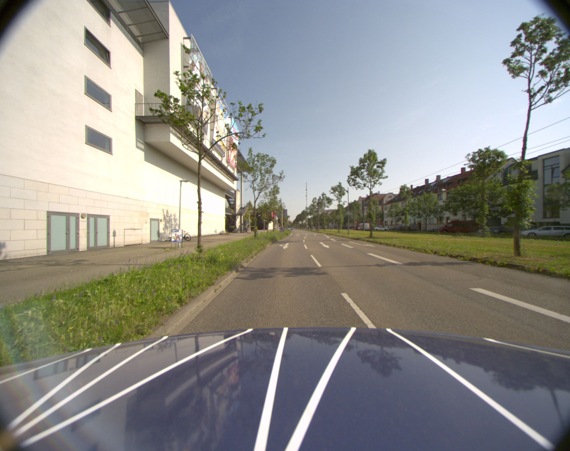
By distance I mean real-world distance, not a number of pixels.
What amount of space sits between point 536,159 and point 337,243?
133ft

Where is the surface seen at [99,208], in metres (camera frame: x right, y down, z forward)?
(-11.81, -1.24, 12.67)

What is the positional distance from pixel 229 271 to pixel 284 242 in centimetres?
1400

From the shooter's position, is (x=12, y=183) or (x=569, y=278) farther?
(x=12, y=183)

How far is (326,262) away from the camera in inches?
362

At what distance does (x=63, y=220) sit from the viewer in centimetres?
1061

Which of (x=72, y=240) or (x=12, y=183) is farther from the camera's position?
(x=72, y=240)

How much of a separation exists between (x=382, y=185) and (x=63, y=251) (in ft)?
80.1

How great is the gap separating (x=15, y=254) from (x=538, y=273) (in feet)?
63.5

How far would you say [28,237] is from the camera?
30.2ft

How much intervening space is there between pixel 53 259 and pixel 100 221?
397cm

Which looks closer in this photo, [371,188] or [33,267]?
[33,267]

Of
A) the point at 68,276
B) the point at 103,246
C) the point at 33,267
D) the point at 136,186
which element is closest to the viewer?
the point at 68,276

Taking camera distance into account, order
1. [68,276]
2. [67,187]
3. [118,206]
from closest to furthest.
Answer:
[68,276] → [67,187] → [118,206]

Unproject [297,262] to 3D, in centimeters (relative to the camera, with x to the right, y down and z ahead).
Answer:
(53, 161, 928)

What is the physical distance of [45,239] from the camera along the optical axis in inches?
387

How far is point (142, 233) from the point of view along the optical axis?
16.4m

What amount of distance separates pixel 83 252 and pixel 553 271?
67.8 ft

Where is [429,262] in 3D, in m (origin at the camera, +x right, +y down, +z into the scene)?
(6.07, 1.48, 8.49)

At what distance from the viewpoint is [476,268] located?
7295 mm

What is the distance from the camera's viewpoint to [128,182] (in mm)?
14947

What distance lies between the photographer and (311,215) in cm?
7458

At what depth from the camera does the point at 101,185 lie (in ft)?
41.9
